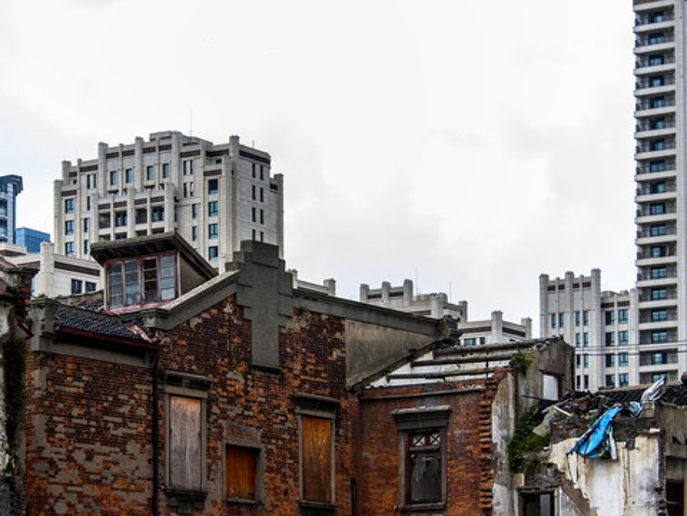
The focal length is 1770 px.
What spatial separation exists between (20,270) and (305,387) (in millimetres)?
8354

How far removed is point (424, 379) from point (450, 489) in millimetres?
2990

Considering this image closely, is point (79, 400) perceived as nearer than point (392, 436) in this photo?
Yes

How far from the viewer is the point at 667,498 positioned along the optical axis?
39.4 metres

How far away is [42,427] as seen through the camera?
3330 cm

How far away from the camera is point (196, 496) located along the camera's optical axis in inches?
1422

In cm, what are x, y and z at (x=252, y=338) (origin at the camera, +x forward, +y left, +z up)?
(3846, 198, -176)

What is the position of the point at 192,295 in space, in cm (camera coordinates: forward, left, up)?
(3711, 317, -80)

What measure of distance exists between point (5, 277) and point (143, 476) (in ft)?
16.1

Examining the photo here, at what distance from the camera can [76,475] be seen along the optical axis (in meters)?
33.8

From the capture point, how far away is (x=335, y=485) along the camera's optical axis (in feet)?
131

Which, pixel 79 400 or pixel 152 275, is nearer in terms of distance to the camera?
pixel 79 400

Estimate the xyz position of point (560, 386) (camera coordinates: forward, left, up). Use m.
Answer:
(41.97, -5.13, -3.03)

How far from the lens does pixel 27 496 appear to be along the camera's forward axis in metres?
32.9

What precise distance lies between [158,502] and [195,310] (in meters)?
4.28

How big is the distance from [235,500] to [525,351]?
25.8 feet

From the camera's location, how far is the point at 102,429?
34.5 meters

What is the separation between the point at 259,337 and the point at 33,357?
21.5 ft

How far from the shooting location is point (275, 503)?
38.3 metres

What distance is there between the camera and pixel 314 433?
39.9 meters
